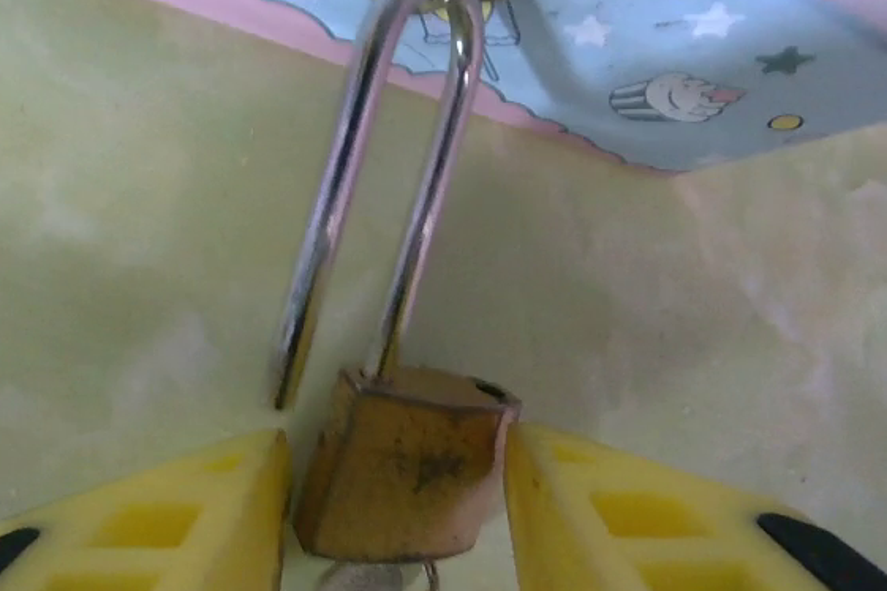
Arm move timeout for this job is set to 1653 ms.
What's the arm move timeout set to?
The arm move timeout is 1653 ms.
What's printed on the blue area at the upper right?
It's a cartoon cupcake with stars around it.
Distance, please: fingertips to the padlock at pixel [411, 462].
0.004 m
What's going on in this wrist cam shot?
Yellow gripper fingers are on either side of an open, long-shackle padlock, over a mottled greenish surface with a pastel printed item at the top.
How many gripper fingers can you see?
Two fingers
